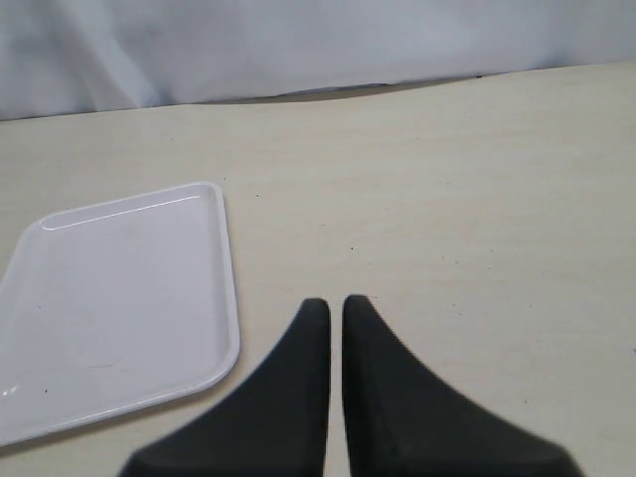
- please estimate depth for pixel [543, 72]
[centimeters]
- The distance from the camera to pixel [543, 72] is 65.1 centimeters.
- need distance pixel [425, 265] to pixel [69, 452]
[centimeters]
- Pixel [425, 265] and pixel [69, 452] sit about 27.3 centimeters from each other.
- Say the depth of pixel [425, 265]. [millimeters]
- From the viewpoint of this photo, pixel [425, 265] is 390 millimeters away.
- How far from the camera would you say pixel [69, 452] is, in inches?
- Along the camera's viewing axis, pixel [69, 452] is 11.6 inches out.
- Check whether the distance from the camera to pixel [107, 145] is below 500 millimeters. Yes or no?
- No.
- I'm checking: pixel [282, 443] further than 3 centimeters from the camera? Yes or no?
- Yes.
